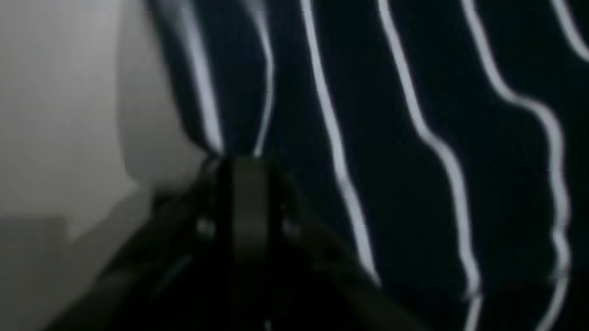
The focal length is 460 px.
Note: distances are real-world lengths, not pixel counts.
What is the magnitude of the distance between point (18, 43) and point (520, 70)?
0.608ft

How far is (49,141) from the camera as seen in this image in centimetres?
15.9

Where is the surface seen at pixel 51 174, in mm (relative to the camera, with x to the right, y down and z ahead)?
(-90, 3, 159)

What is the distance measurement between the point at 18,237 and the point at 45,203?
0.056ft

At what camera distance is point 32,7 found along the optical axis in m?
0.159

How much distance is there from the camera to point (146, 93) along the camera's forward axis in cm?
16.1

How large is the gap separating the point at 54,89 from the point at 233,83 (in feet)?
0.215

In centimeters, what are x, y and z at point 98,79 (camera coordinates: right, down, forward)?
(-7.1, -3.1, 16.0)

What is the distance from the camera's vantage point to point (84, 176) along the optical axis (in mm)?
160

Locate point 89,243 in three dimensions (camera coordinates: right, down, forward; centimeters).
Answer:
(-7.7, 2.9, 16.0)

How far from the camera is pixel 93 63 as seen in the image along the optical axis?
160 millimetres

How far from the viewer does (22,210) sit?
159mm

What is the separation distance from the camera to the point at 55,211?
6.28 inches

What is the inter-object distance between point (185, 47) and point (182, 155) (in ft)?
0.125

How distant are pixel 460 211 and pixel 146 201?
11.8 cm

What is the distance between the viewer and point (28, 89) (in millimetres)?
159

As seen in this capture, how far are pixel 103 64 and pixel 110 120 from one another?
20 millimetres

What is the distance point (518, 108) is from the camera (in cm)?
18.4
